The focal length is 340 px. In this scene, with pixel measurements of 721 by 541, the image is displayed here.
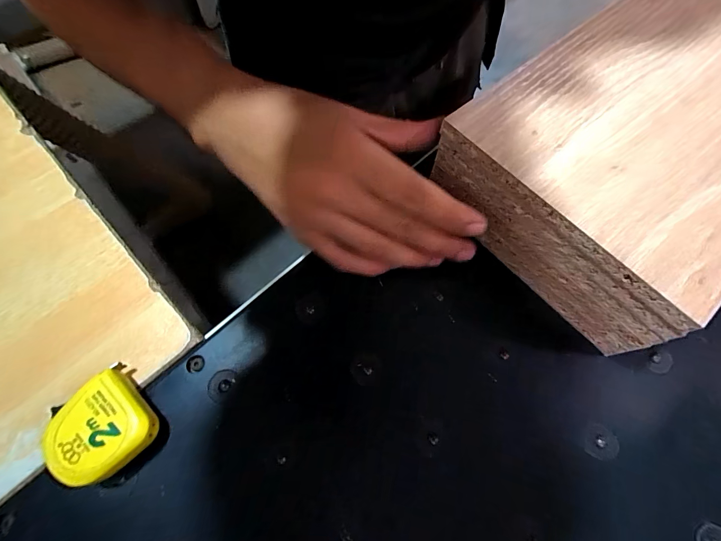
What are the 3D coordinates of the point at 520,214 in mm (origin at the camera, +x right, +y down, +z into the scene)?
(101, -35, 213)

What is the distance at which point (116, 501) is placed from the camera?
7.66 inches

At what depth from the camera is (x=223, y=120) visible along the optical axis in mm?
227

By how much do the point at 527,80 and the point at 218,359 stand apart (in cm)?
28.1

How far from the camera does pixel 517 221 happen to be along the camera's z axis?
0.22m

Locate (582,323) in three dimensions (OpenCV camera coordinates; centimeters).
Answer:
(15.1, 3.6, 23.0)

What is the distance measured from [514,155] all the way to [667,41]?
17.3 centimetres

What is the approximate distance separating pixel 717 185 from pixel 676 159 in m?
0.03

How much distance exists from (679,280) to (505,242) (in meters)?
0.09

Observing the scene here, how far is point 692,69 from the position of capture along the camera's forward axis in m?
0.24

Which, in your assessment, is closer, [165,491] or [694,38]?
[165,491]

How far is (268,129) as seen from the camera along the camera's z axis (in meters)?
0.21

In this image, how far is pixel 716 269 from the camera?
6.96 inches

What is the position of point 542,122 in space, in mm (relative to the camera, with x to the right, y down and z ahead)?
(116, -95, 215)

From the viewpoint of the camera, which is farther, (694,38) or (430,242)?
(694,38)

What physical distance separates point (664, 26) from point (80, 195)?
477 millimetres

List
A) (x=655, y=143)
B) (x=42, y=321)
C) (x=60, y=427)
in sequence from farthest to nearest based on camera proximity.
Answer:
(x=42, y=321)
(x=655, y=143)
(x=60, y=427)

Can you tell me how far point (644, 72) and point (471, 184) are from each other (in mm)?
146

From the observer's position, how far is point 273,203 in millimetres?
229

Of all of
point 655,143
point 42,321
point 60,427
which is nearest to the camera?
point 60,427

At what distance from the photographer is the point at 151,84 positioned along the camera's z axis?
25.2 centimetres

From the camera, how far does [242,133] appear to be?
0.727ft

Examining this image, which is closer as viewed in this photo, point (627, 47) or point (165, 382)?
point (165, 382)
